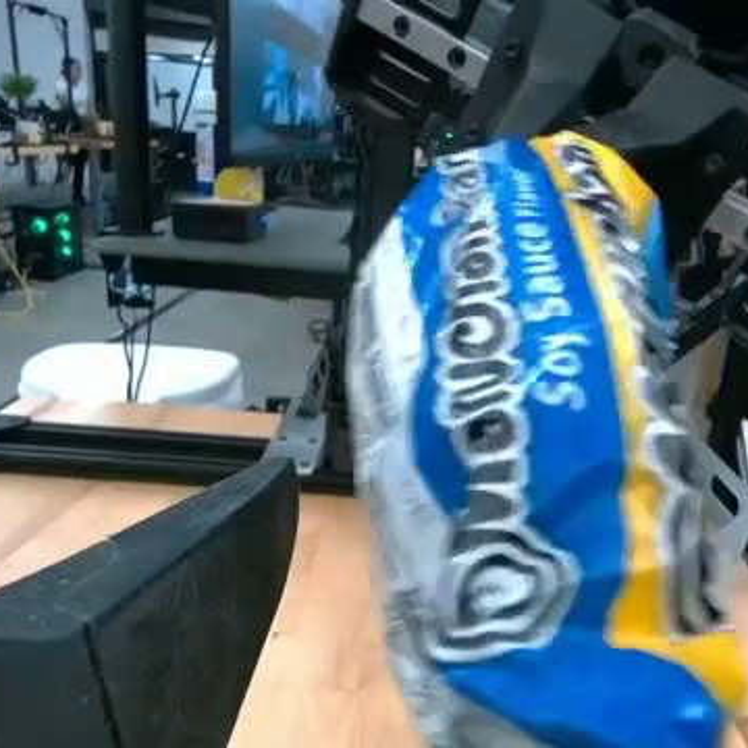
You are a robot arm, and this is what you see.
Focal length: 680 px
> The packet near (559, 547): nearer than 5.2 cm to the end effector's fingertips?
yes
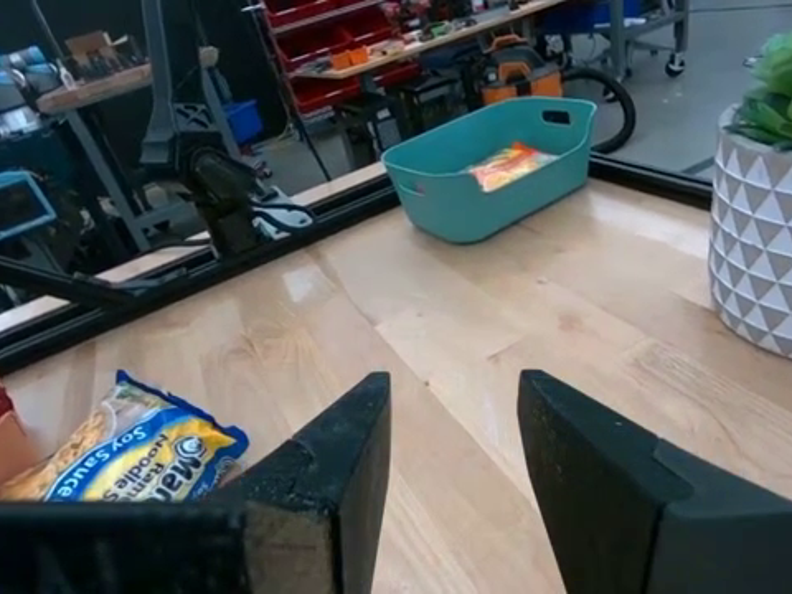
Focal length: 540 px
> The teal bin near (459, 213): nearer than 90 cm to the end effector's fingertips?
yes
